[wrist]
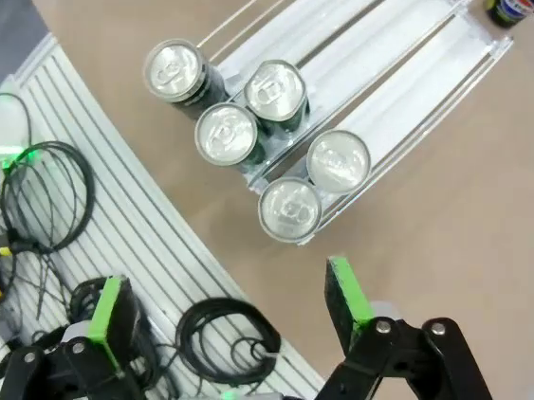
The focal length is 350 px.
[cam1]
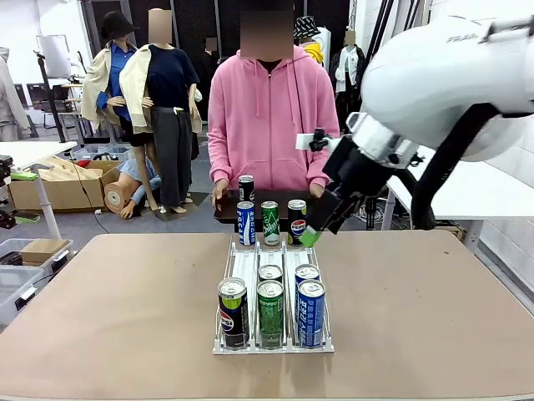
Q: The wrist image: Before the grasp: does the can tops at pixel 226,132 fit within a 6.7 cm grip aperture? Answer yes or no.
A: yes
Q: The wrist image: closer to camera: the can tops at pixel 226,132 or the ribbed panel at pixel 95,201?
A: the can tops
